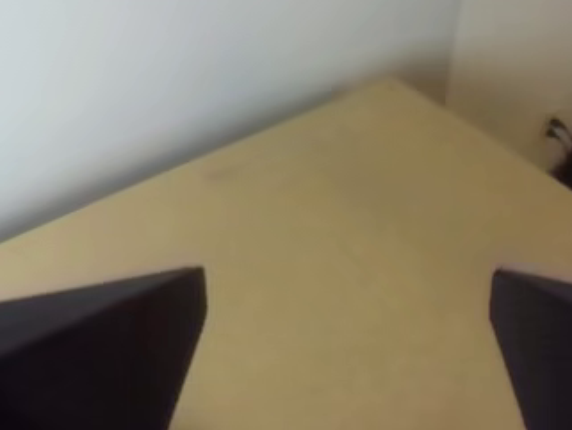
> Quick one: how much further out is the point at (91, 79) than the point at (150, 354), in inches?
22.3 inches
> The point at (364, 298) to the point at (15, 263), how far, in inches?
13.7 inches
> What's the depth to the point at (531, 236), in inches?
24.6 inches
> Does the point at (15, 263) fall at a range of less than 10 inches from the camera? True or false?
False
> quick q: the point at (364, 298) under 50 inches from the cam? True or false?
True
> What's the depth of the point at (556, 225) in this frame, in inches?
25.1 inches
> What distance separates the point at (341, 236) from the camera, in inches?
24.7 inches
